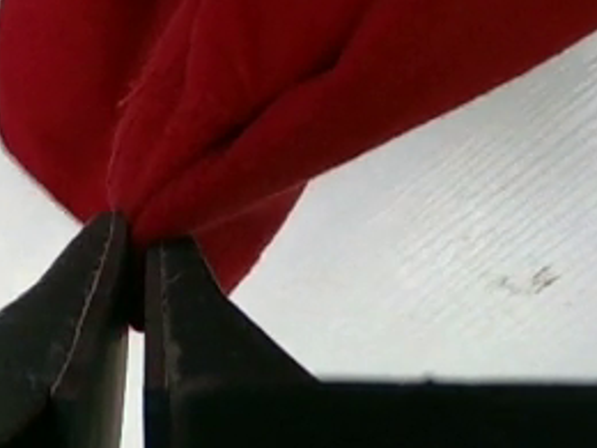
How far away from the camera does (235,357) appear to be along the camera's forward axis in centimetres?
9.0

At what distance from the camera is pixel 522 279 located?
312 millimetres

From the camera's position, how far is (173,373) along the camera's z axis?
0.085 meters

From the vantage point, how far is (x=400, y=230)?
313 mm

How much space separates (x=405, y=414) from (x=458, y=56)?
16.2cm

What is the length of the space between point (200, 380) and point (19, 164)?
0.247m

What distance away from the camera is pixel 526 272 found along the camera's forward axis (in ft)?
1.021

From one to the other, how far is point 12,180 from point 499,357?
18.7 cm

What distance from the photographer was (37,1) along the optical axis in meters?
0.278

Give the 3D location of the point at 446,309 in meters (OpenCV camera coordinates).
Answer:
(0.050, 0.028, 0.322)

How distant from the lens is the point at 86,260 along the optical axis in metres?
0.119

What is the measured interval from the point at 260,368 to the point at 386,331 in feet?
0.806

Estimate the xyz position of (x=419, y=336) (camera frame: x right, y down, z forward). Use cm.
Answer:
(4.1, 3.9, 32.8)

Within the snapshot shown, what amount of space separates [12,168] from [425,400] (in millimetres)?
318

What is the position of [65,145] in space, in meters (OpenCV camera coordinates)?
(-0.080, -0.026, 0.299)

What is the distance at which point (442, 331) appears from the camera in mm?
325

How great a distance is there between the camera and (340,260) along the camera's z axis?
322 millimetres
